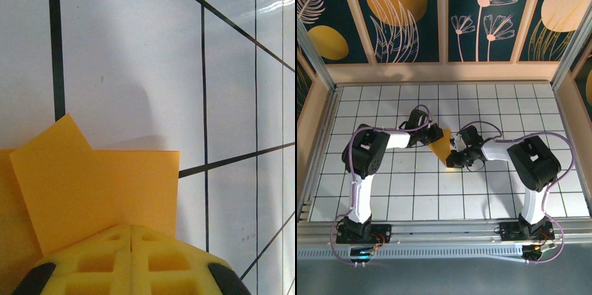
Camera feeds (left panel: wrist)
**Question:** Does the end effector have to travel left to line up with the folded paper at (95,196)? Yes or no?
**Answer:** yes

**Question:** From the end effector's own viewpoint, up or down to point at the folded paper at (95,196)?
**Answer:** up

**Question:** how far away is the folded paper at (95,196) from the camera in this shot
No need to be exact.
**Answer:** 3in

